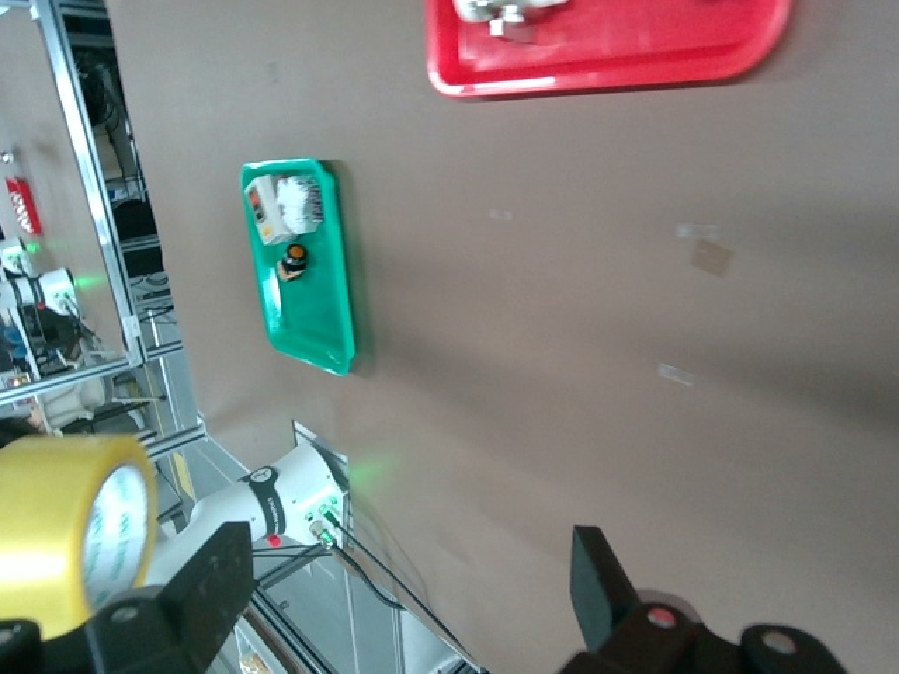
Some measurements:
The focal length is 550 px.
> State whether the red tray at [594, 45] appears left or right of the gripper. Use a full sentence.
From the hand's current position, the red tray at [594, 45] is to the right.
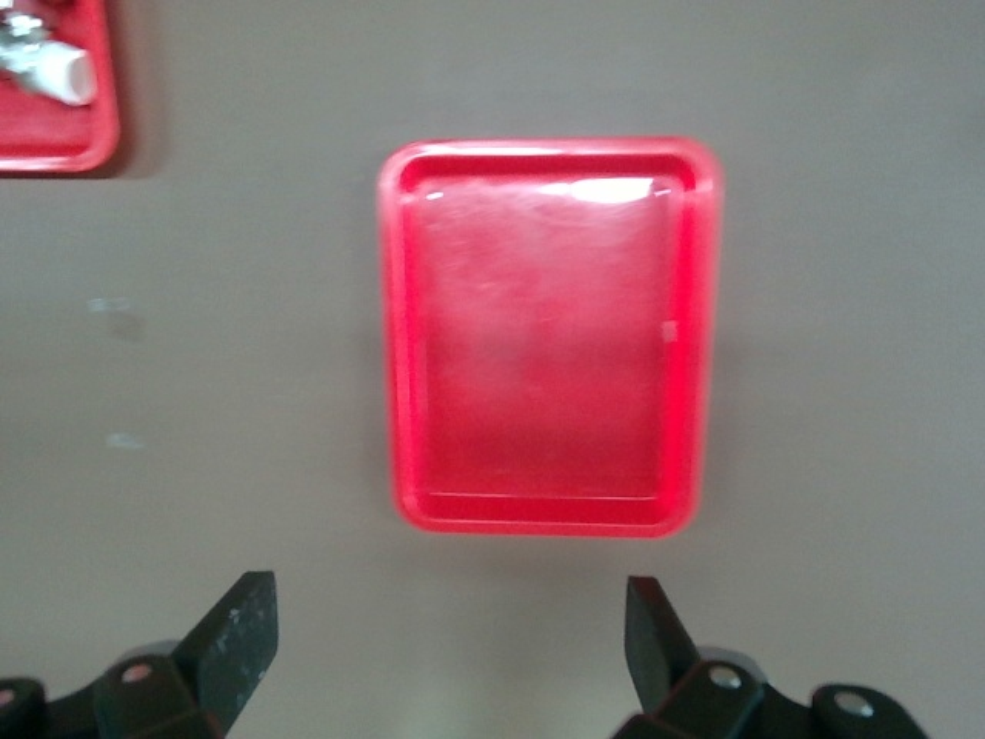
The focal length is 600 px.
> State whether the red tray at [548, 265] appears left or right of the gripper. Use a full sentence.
From the hand's current position, the red tray at [548, 265] is to the right.
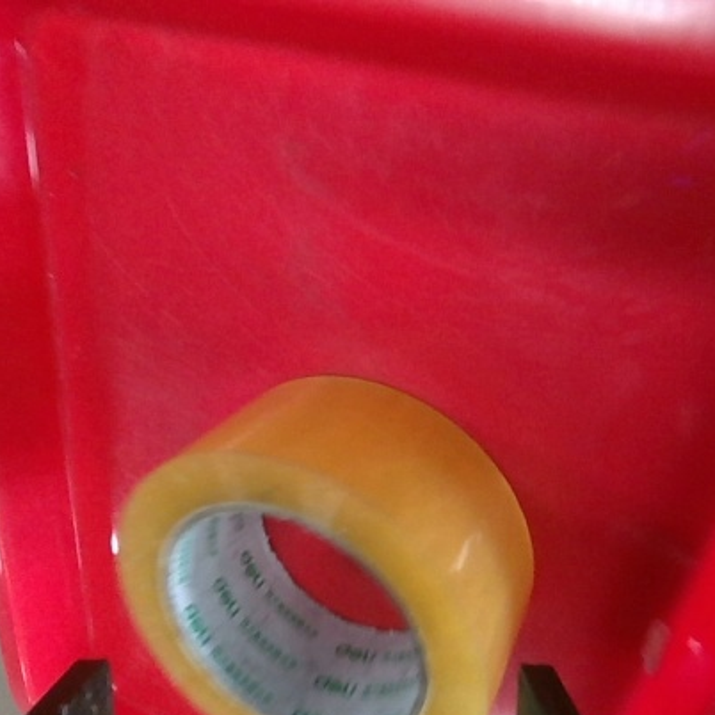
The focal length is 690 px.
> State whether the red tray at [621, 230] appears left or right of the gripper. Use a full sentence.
From the hand's current position, the red tray at [621, 230] is to the right.
